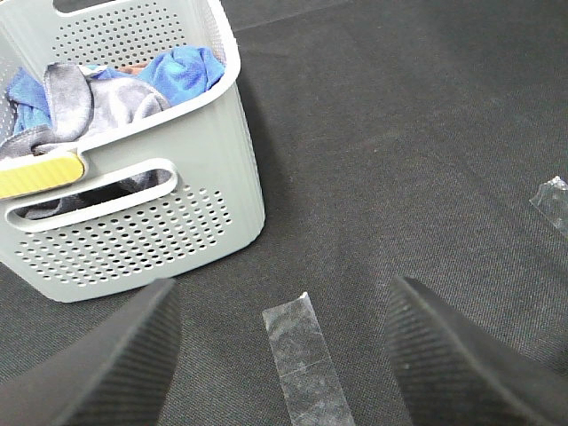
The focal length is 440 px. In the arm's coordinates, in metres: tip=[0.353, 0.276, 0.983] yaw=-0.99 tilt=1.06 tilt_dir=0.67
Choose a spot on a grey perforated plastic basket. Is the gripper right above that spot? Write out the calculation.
Grey perforated plastic basket: pixel (161, 240)
Where the gripper would land: below the picture
Offset right in the picture ≈ -0.130 m
Offset up in the picture ≈ 0.157 m
Picture right, in the arm's axes = (cos(yaw), sin(yaw)) = (cos(-0.99), sin(-0.99)) = (0.549, -0.836)
Picture up, in the arm's axes = (-sin(yaw), cos(yaw)) = (0.836, 0.549)
Move = offset right · picture right + offset up · picture up = -0.130 · (0.549, -0.836) + 0.157 · (0.836, 0.549) = (0.060, 0.195) m
Goal = tip + move = (0.353, 0.276) + (0.060, 0.195) = (0.413, 0.471) m
Distance to move = √(0.060² + 0.195²) = 0.204 m
Lined up (within 0.02 m)? 0.204 ≥ 0.02, so no
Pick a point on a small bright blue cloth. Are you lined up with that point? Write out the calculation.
Small bright blue cloth: pixel (182, 72)
Where the gripper would land: below the picture
Offset right in the picture ≈ -0.139 m
Offset up in the picture ≈ 0.379 m
Picture right, in the arm's axes = (cos(yaw), sin(yaw)) = (cos(-0.99), sin(-0.99)) = (0.549, -0.836)
Picture up, in the arm's axes = (-sin(yaw), cos(yaw)) = (0.836, 0.549)
Move = offset right · picture right + offset up · picture up = -0.139 · (0.549, -0.836) + 0.379 · (0.836, 0.549) = (0.241, 0.324) m
Goal = tip + move = (0.353, 0.276) + (0.241, 0.324) = (0.594, 0.600) m
Distance to move = √(0.241² + 0.324²) = 0.404 m
Lined up (within 0.02 m)? 0.404 ≥ 0.02, so no
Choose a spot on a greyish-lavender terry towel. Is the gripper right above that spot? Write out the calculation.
Greyish-lavender terry towel: pixel (107, 101)
Where the gripper would land: below the picture
Offset right in the picture ≈ -0.217 m
Offset up in the picture ≈ 0.338 m
Picture right, in the arm's axes = (cos(yaw), sin(yaw)) = (cos(-0.99), sin(-0.99)) = (0.549, -0.836)
Picture up, in the arm's axes = (-sin(yaw), cos(yaw)) = (0.836, 0.549)
Move = offset right · picture right + offset up · picture up = -0.217 · (0.549, -0.836) + 0.338 · (0.836, 0.549) = (0.163, 0.367) m
Goal = tip + move = (0.353, 0.276) + (0.163, 0.367) = (0.516, 0.643) m
Distance to move = √(0.163² + 0.367²) = 0.402 m
Lined up (within 0.02 m)? 0.402 ≥ 0.02, so no
